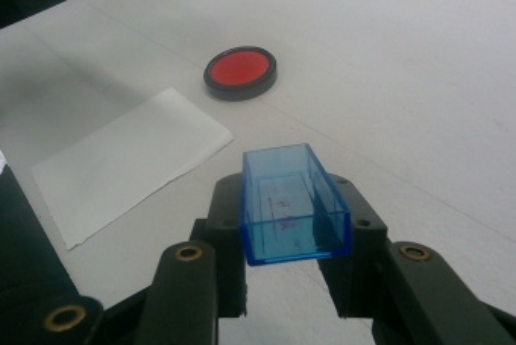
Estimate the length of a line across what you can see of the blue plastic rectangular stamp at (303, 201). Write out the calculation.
Actual size ≈ 2.5 cm
Opposite edges: (242, 208), (342, 198)
Size in the image = √((342 − 242)² + (208 − 198)²) = 100 px
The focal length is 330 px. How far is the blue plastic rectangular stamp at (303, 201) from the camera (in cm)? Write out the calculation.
Distance = focal length × actual size / size in the image = 330 × 2.5 / 100 = 8.2 cm
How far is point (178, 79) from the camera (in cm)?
33.4
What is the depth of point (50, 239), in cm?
23.6
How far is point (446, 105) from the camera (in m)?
0.253
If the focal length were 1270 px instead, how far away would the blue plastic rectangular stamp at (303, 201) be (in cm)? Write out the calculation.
Distance = focal length × actual size / size in the image = 1270 × 2.5 / 100 = 31.8 cm
